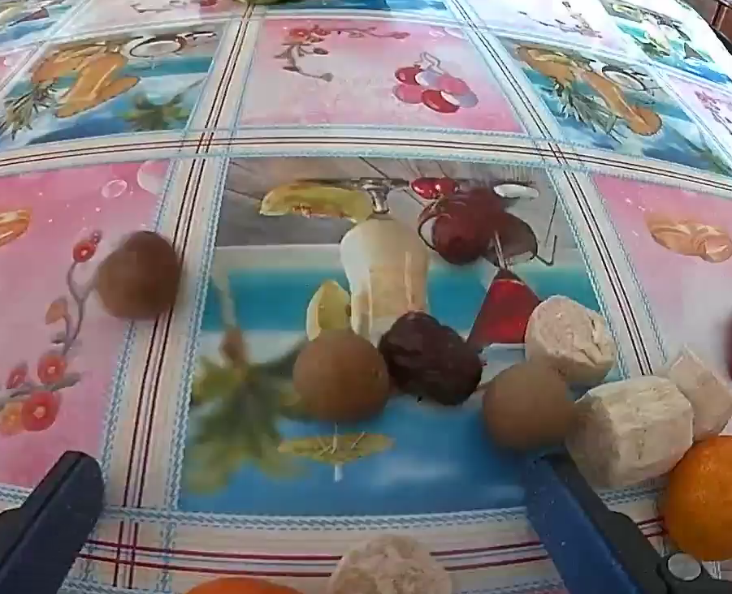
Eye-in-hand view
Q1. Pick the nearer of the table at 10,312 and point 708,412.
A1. point 708,412

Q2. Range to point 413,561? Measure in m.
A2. about 0.085 metres

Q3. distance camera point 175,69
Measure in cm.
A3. about 21.9 centimetres

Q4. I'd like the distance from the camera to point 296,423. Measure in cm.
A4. about 11.6 centimetres

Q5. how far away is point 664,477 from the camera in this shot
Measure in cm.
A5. about 11.4 centimetres

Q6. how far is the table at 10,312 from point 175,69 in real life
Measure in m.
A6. about 0.152 metres

